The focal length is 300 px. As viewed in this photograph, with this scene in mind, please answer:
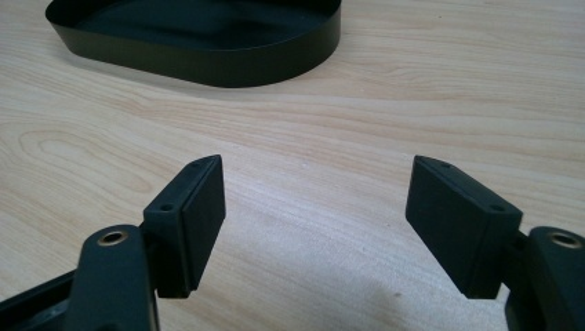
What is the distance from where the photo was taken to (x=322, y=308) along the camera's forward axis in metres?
0.117

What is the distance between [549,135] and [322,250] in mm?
144

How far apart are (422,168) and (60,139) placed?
0.227 meters

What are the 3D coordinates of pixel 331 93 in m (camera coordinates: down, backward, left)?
(-0.050, -0.208, -0.028)

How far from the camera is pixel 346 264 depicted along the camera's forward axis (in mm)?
128

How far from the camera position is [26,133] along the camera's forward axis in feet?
0.689

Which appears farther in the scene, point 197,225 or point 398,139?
point 398,139

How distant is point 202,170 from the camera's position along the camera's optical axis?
0.295 ft

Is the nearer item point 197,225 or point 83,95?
point 197,225

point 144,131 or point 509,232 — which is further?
point 144,131

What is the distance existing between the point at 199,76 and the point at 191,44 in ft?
0.215

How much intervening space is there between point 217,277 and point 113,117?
15.1 cm

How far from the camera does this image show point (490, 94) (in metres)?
0.192

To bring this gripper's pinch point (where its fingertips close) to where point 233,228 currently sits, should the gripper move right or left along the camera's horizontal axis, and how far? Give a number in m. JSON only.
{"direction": "left", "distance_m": 0.037}

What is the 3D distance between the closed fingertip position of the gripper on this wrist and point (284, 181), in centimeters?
5.0

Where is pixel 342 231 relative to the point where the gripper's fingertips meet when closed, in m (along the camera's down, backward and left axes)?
(0.024, -0.026, -0.015)

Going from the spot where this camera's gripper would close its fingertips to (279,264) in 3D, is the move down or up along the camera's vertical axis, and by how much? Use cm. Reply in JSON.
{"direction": "down", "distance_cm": 3.7}

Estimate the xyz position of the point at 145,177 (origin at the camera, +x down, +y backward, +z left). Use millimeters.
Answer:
(7, -172, 84)

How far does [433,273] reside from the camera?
12.2 cm

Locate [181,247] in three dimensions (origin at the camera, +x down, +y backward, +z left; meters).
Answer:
(0.019, -0.069, 0.026)

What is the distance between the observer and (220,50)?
201 mm

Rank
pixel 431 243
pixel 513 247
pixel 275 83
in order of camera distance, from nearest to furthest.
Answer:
pixel 513 247
pixel 431 243
pixel 275 83

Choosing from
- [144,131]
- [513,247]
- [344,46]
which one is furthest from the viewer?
[344,46]

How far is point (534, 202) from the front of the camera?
13.9 centimetres

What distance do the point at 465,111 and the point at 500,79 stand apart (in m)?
0.046

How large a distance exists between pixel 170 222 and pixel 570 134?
0.680 feet

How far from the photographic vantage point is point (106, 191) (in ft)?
0.551
